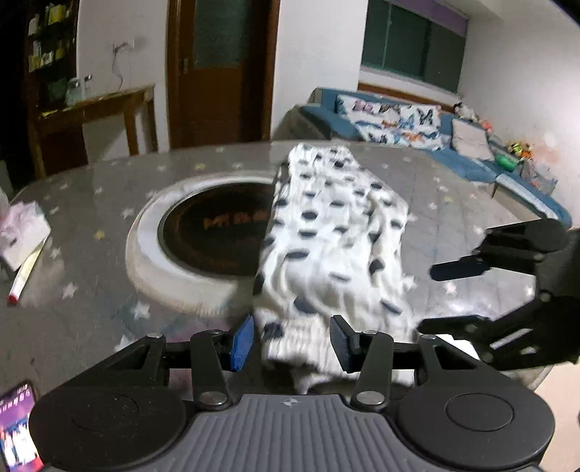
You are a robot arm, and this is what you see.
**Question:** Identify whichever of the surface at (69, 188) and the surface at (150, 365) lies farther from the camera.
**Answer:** the surface at (69, 188)

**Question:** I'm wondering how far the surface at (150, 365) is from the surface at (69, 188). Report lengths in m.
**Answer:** 0.587 m

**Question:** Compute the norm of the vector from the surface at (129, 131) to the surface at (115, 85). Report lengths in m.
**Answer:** 0.885 m

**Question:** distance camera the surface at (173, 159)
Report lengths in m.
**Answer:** 0.526 m

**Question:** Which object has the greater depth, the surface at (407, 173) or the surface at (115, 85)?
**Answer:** the surface at (115, 85)

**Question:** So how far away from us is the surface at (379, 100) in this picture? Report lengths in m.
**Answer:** 2.017 m

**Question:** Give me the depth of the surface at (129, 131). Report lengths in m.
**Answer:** 1.194 m

